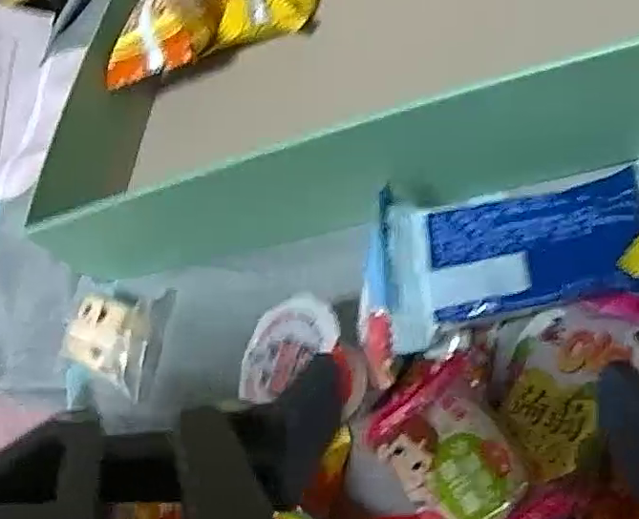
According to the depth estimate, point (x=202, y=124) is 36.6 cm from the camera.
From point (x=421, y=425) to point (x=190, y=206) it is 12.8 cm.
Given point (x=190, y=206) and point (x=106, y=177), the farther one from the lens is point (x=106, y=177).
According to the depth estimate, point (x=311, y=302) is 23.7 cm from the camera.
